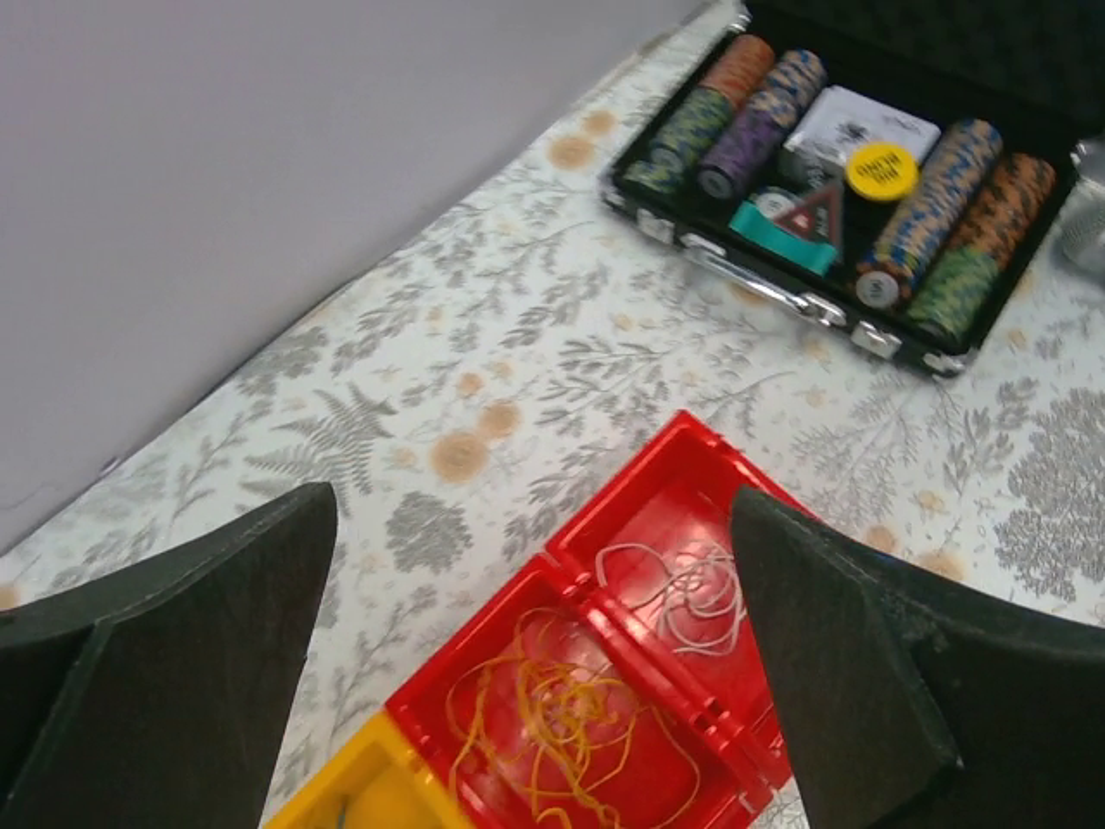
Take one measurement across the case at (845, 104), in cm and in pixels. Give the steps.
Actual span ≈ 29.4 cm
Edges: (721, 38), (1056, 216)
Apparent span = √((1056 - 721)² + (216 - 38)²) = 379 px
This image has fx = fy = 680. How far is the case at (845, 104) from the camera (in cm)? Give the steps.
Depth = focal length × actual span / apparent span = 680 × 29.4 / 379 = 52.7 cm
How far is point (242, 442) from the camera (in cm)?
51.9
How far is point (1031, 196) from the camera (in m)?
0.476
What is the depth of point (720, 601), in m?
0.436
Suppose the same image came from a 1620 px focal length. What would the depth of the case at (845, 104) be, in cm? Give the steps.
Depth = focal length × actual span / apparent span = 1620 × 29.4 / 379 = 125.7 cm
